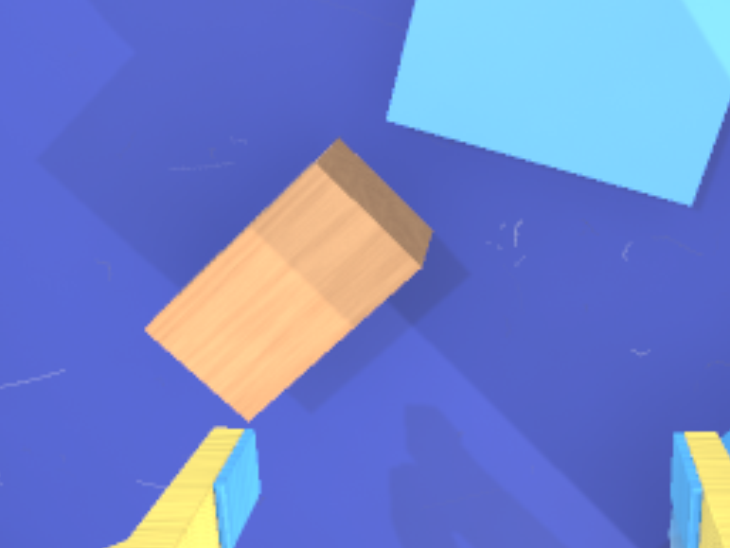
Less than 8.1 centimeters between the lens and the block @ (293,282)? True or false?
False

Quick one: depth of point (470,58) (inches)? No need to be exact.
About 7 inches

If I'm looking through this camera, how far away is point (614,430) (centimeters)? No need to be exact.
About 22 centimeters

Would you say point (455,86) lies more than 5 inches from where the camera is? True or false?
True

